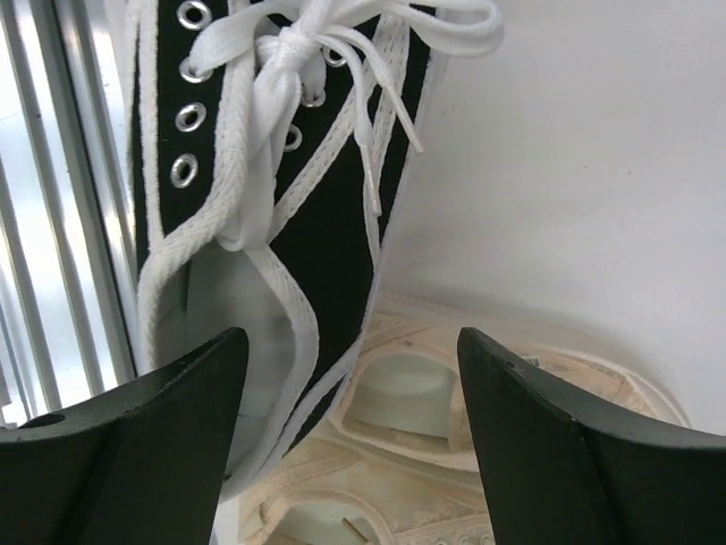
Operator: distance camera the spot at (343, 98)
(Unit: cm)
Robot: 12.6 centimeters.
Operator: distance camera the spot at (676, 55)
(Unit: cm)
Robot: 27.7 centimeters.
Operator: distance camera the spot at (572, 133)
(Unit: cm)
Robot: 28.1 centimeters.
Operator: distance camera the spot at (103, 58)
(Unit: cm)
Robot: 26.8 centimeters.
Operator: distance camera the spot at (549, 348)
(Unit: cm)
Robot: 25.3 centimeters.
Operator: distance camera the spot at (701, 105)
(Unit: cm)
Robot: 28.1 centimeters.
